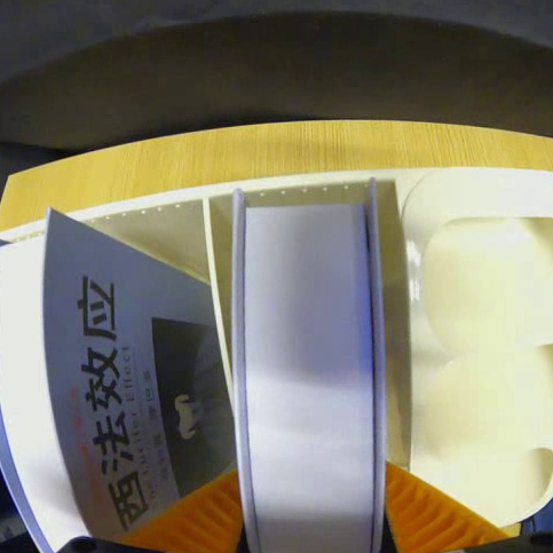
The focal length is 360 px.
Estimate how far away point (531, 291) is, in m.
0.142
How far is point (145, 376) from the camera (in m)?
0.128
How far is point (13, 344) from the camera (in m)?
0.078
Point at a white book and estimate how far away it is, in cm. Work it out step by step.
Position in the image: (306, 339)
Opposite edges: (235, 417), (384, 411)
Size in pixels = √((384 - 235)² + (417 - 411)²) = 149 px
Actual size ≈ 4.1 cm
Distance = focal length · actual size / size in pixels = 360 · 4.1 / 149 = 9.9 cm
